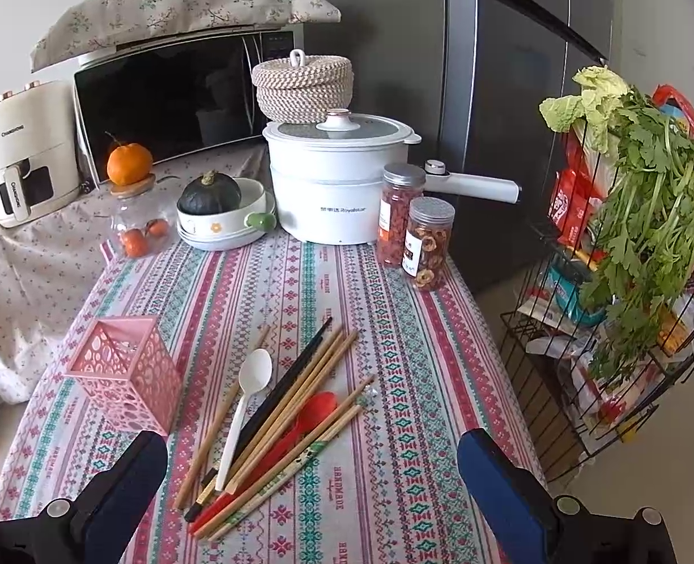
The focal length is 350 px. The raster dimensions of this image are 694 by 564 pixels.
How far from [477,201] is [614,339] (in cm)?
47.2

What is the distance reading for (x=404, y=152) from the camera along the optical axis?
0.496m

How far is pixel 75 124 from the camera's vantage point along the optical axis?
0.534 meters

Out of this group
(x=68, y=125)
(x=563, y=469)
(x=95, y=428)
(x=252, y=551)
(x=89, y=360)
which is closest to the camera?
(x=252, y=551)

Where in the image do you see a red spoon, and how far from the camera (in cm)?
(312, 417), 31.2 cm

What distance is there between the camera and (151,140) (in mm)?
568

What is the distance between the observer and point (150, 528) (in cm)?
20.8

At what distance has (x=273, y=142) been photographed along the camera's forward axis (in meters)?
0.481

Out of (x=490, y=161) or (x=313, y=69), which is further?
(x=490, y=161)

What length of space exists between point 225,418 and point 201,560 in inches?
5.74

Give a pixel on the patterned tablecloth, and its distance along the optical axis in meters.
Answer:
[369,558], 0.206 meters

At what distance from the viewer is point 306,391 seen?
33.5 cm

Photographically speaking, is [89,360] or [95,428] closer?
[89,360]

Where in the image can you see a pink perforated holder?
(128, 374)

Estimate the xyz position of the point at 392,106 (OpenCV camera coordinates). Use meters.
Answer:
(0.110, -0.401, 0.717)

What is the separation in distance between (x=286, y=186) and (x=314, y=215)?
6.2 cm

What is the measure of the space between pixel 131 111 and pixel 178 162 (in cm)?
16.7

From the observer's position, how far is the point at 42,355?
0.535 meters

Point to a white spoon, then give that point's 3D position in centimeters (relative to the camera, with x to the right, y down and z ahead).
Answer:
(256, 369), at (-9.6, 9.2, 35.2)

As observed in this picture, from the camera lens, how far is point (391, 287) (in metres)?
0.484

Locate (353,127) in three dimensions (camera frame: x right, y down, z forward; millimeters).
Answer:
(15, -243, 508)
